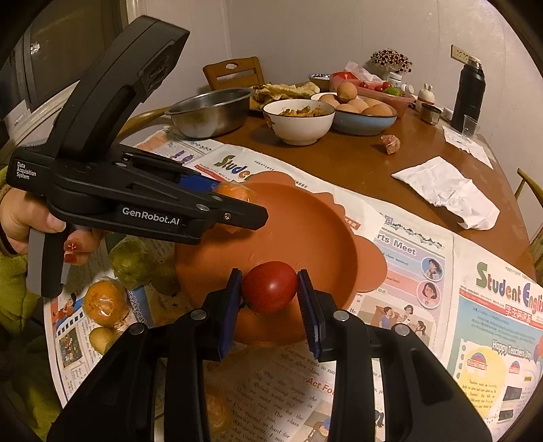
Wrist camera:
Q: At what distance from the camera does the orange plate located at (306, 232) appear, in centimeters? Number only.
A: 18.0
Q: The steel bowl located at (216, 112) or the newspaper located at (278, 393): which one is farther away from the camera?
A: steel bowl
